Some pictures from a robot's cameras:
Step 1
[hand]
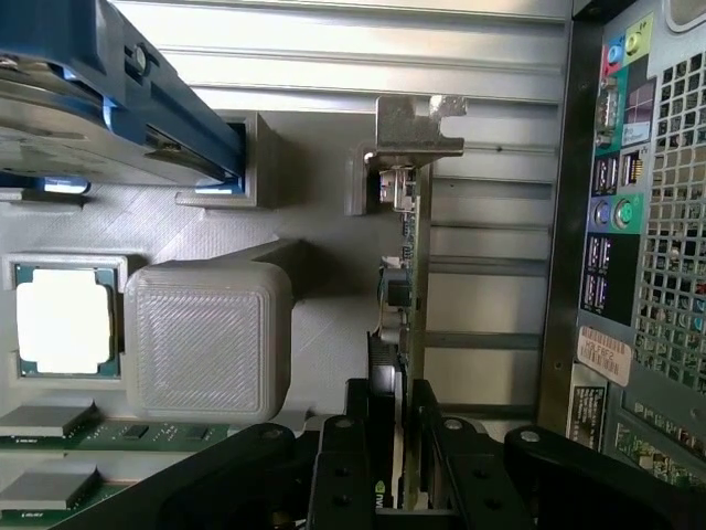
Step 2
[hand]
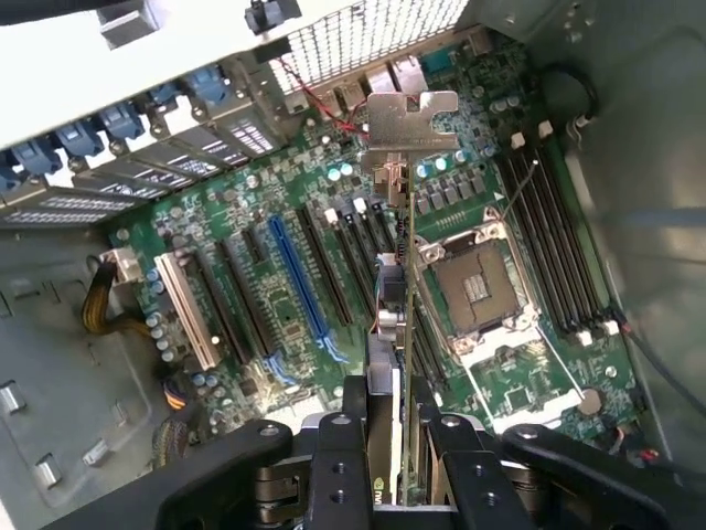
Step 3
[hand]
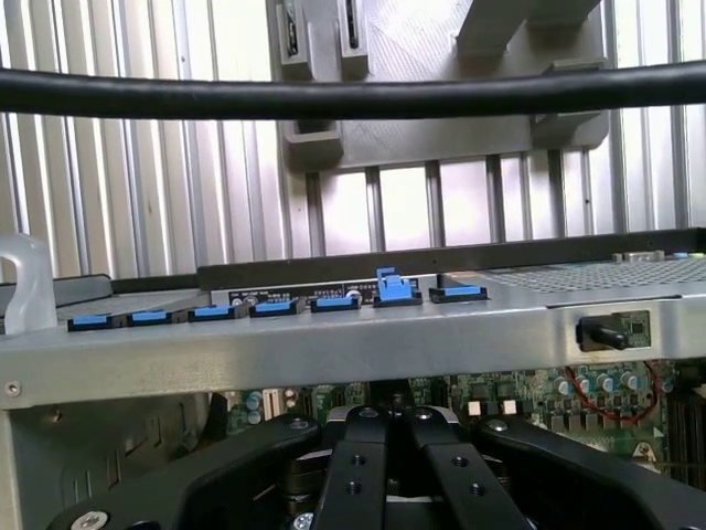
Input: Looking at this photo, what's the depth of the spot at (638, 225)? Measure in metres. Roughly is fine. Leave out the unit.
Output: 0.28
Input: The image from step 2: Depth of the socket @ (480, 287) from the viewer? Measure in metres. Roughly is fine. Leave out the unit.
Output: 0.31
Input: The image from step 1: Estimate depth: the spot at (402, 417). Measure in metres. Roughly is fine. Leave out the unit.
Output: 0.14
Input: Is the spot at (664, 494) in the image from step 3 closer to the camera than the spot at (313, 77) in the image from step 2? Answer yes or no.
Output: yes
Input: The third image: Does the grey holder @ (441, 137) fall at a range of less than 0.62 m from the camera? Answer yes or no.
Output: yes
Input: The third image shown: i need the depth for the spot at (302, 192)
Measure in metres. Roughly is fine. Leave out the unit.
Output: 0.29
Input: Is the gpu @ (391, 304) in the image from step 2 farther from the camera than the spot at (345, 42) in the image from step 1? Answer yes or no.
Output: no
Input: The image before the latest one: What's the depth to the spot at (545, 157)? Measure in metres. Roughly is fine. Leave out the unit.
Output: 0.30
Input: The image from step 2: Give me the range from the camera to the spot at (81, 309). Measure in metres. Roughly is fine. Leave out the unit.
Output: 0.26
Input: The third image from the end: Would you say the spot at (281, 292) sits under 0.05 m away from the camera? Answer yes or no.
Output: no
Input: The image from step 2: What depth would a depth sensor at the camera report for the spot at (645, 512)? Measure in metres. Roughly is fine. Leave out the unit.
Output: 0.08
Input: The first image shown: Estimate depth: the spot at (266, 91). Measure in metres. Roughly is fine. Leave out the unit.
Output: 0.22
